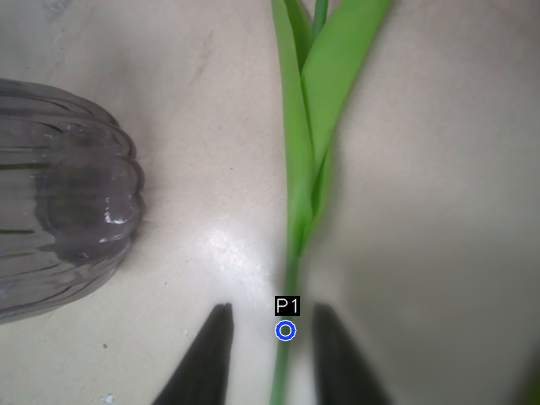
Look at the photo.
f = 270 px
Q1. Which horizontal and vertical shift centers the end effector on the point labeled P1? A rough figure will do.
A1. right by 1cm, then down by 2cm

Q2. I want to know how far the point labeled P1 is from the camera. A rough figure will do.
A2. 11cm

